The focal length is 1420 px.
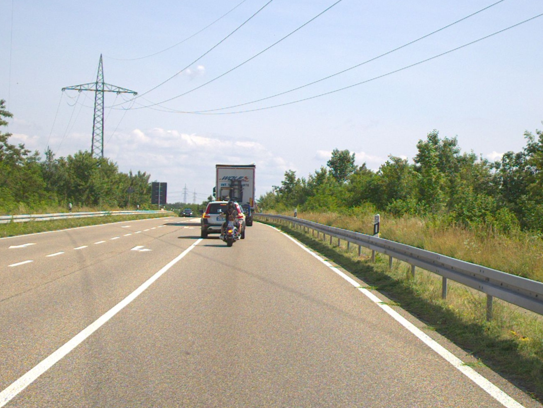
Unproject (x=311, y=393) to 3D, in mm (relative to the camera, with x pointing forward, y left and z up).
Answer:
(11324, -320, -1500)

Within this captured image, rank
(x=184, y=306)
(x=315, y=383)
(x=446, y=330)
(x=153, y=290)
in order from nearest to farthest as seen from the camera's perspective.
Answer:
(x=315, y=383) < (x=446, y=330) < (x=184, y=306) < (x=153, y=290)

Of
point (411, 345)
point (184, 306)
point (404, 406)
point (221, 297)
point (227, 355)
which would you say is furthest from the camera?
point (221, 297)

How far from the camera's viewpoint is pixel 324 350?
47.8 feet

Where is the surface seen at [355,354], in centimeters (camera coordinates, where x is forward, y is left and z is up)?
(1415, -83, -149)

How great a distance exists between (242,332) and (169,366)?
345 centimetres

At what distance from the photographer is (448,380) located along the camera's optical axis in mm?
12252

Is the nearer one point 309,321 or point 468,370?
point 468,370

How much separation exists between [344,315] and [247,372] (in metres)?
6.82

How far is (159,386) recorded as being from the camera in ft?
37.9

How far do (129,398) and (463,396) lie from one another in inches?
103

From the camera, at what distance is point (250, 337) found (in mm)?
15761

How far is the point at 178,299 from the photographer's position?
2171 cm

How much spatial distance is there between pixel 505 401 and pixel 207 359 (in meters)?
3.54

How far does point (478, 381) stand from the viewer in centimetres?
1219

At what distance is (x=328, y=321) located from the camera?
18146 mm

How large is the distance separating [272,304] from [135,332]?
15.8 ft

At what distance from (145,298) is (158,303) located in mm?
965

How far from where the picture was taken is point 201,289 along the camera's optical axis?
79.5ft

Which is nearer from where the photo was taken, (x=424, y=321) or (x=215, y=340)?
(x=215, y=340)

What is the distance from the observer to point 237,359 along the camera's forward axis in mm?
13533

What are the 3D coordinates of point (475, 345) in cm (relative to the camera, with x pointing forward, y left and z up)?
(1511, -217, -150)
